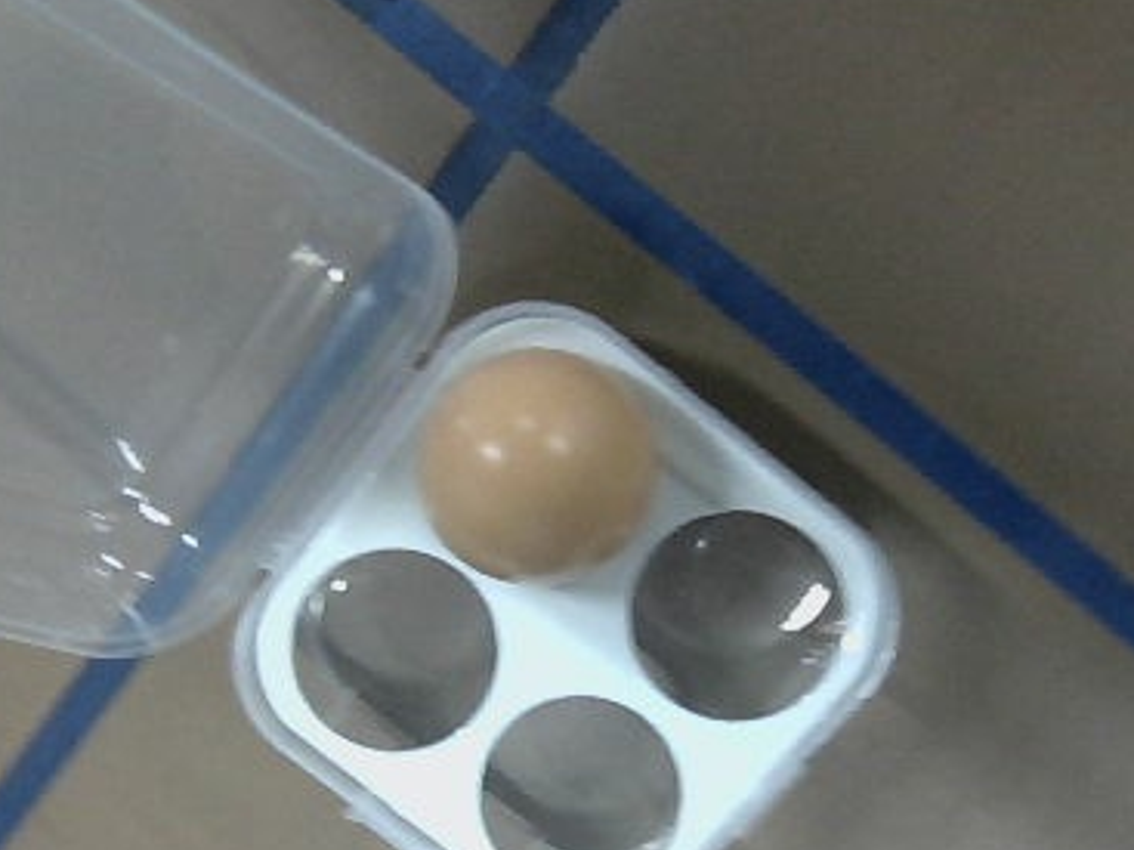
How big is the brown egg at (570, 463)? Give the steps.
Actual span ≈ 4.0 cm
Endpoints: (421, 463), (656, 463)
Span in pixels = 656 - 421 = 235 px
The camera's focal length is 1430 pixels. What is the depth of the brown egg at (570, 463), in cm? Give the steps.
Distance from the camera = focal length × actual span / span in pixels = 1430 × 4.0 / 235 = 24.3 cm
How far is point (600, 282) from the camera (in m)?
0.28
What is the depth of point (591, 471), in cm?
23.6
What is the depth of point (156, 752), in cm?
31.8
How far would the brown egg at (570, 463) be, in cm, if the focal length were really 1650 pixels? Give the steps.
Distance from the camera = focal length × actual span / span in pixels = 1650 × 4.0 / 235 = 28.1 cm
